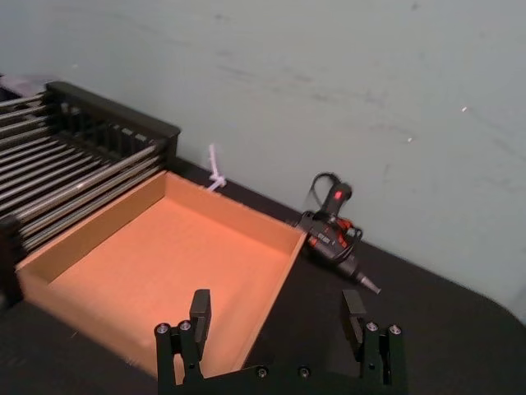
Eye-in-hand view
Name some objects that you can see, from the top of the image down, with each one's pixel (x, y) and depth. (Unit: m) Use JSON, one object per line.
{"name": "black roller conveyor", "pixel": [67, 151], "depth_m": 0.452}
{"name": "white zip tie", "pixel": [219, 180], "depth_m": 0.478}
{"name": "black heat gun", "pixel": [334, 239], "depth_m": 0.385}
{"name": "orange wooden tray", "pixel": [137, 263], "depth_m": 0.334}

